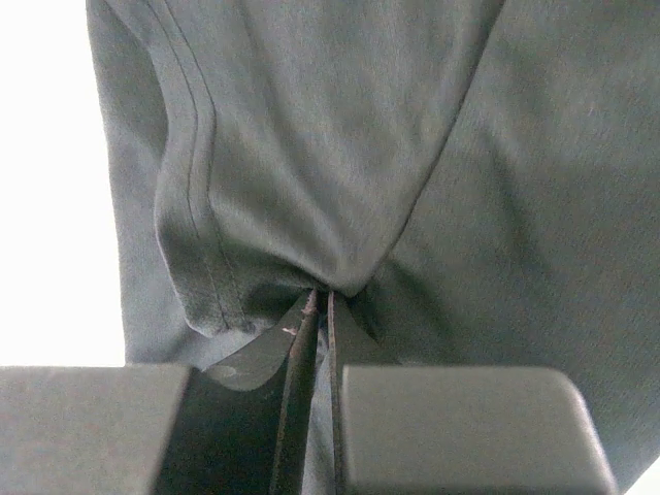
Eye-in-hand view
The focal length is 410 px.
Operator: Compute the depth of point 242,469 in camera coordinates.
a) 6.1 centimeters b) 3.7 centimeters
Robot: a
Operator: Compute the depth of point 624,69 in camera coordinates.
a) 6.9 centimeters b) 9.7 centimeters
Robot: b
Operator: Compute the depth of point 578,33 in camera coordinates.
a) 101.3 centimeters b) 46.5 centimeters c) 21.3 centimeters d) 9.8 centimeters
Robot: d
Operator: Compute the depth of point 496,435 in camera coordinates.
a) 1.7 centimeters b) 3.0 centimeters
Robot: b
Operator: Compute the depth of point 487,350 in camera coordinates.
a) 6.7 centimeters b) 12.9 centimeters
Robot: b
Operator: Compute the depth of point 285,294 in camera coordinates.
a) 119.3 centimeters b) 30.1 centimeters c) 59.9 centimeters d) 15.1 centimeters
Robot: d
